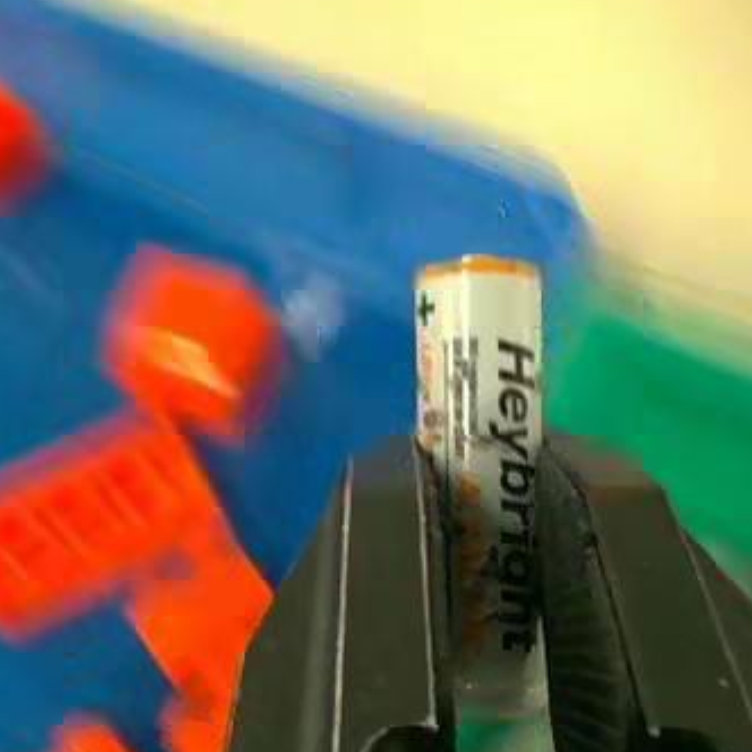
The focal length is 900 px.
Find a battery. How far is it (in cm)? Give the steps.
Position in the image: (476, 302)
Endpoints: (477, 256), (485, 714)
Span in the image = sqrt((485 - 477)^2 + (714 - 256)^2) = 458 px
Physical span: about 4.5 cm
Distance from the camera = focal length * physical span / span in the image = 900 * 4.5 / 458 = 8.8 cm
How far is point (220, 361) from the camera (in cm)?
21.9
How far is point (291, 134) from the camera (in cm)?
22.3
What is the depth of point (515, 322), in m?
0.09
